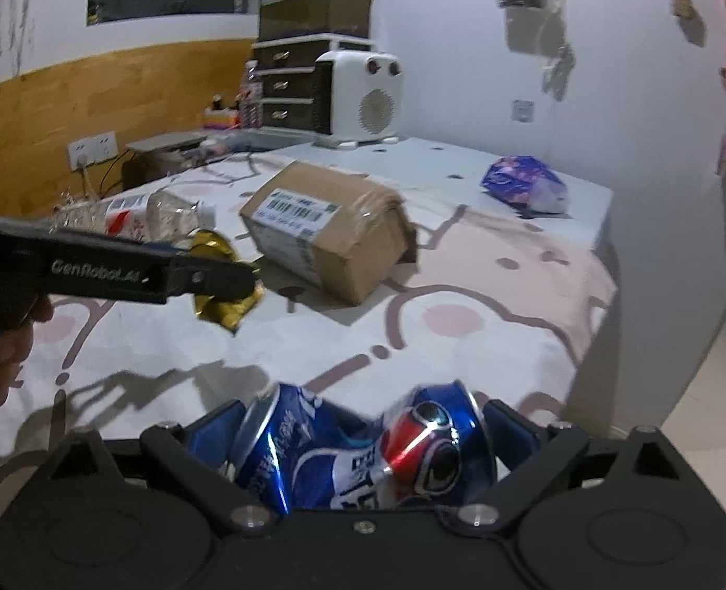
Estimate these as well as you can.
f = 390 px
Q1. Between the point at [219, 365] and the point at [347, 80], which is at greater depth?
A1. The point at [347, 80]

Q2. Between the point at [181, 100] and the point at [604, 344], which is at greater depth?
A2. The point at [181, 100]

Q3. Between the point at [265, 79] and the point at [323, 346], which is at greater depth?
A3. The point at [265, 79]

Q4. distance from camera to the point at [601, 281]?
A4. Approx. 375 millimeters

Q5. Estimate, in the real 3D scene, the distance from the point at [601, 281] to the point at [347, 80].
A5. Approx. 672 millimeters

